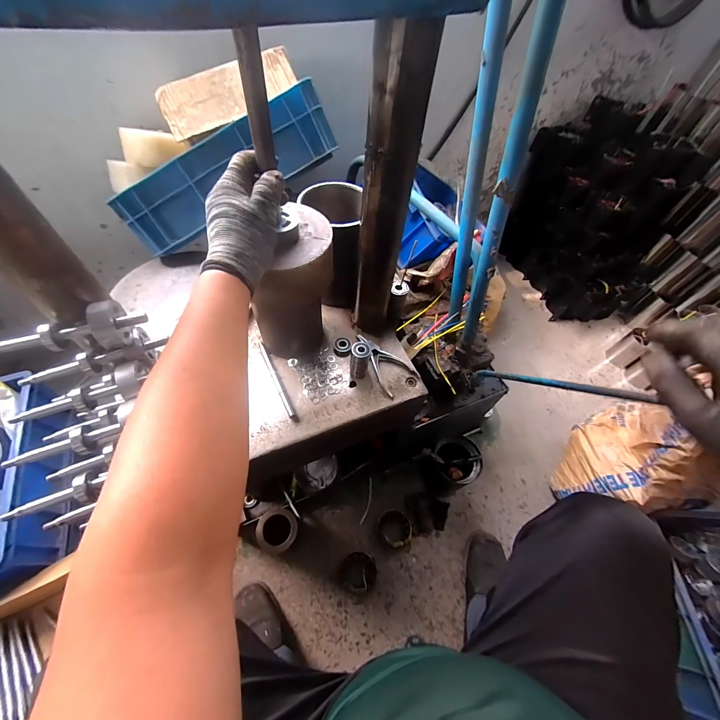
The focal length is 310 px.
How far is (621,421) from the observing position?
83.6cm

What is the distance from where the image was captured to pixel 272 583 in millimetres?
742

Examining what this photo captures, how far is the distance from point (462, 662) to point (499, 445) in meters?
0.667

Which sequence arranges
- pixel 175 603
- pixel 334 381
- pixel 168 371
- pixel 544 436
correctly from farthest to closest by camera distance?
1. pixel 544 436
2. pixel 334 381
3. pixel 168 371
4. pixel 175 603

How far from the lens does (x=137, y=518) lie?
0.178 meters

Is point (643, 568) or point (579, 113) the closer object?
point (643, 568)

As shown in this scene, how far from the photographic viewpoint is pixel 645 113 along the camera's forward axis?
1.096m

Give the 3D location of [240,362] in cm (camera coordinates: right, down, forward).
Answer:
(-11.5, 0.2, 30.4)

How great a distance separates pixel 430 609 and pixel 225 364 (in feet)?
2.586

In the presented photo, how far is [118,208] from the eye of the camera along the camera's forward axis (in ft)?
1.901

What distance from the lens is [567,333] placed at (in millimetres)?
1226

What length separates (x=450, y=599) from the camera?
0.745 meters

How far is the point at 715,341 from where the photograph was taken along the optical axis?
23.2 centimetres

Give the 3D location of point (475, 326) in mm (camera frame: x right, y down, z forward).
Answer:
(226, -65, 615)

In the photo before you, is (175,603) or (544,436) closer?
(175,603)

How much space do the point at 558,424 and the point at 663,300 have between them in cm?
66.2

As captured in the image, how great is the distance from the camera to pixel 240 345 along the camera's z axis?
30.8 cm

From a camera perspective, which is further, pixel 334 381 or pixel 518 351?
pixel 518 351

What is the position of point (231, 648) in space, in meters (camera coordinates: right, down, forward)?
(-0.079, 0.179, 0.194)

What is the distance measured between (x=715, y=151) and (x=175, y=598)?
162.9 centimetres

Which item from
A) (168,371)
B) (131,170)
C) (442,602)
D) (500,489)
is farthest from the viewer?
(500,489)

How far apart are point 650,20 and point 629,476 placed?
1386 millimetres

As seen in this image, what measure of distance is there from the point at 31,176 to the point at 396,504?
117.4 cm
